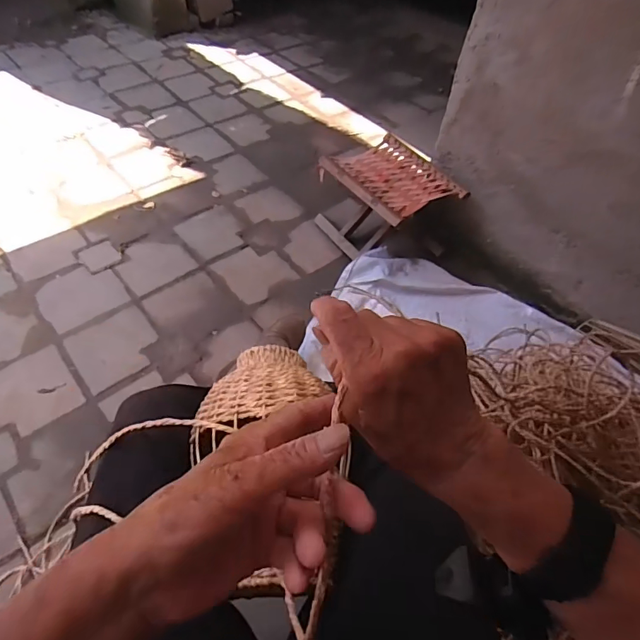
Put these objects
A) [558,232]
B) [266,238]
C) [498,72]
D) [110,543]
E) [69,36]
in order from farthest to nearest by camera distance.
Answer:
[69,36]
[266,238]
[558,232]
[498,72]
[110,543]

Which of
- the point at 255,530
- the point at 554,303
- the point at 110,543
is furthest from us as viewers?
the point at 554,303

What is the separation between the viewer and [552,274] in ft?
3.915

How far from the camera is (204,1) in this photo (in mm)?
2293

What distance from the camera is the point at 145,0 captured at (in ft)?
6.866

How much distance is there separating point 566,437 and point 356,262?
27.78 inches

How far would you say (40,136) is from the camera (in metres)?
1.626

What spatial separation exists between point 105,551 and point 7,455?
2.909 ft

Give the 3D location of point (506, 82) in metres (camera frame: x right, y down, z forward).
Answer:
(0.422, -0.536, 1.013)

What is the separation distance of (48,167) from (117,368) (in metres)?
0.894

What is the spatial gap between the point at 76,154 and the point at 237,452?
1689 millimetres

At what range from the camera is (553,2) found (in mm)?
870

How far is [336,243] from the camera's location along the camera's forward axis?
53.16 inches

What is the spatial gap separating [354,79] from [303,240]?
126.7cm

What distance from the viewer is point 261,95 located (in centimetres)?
194.7

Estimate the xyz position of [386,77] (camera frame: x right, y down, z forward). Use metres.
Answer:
(0.336, -1.220, 2.258)

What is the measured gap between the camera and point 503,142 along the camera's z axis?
1098 millimetres

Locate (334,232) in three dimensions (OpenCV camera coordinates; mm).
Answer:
(45, -267, 1366)

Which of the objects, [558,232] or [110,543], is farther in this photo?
[558,232]

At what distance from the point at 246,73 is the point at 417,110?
31.82 inches

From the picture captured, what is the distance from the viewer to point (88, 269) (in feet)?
4.045

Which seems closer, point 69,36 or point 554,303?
point 554,303

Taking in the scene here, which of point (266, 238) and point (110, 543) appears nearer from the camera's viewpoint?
point (110, 543)
